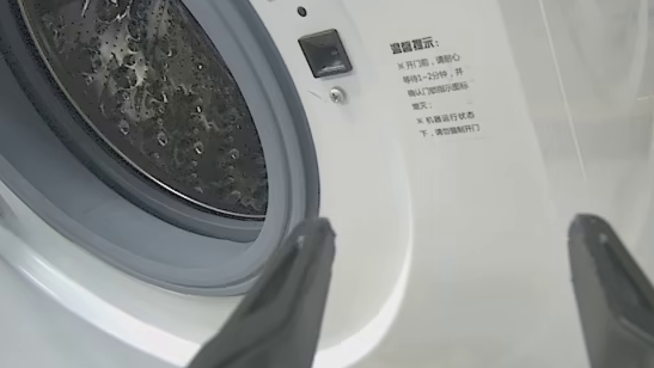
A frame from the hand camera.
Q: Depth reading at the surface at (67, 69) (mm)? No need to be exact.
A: I'd estimate 567 millimetres.
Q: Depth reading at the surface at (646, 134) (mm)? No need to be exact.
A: I'd estimate 449 millimetres.
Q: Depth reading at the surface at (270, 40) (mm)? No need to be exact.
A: I'd estimate 308 millimetres.
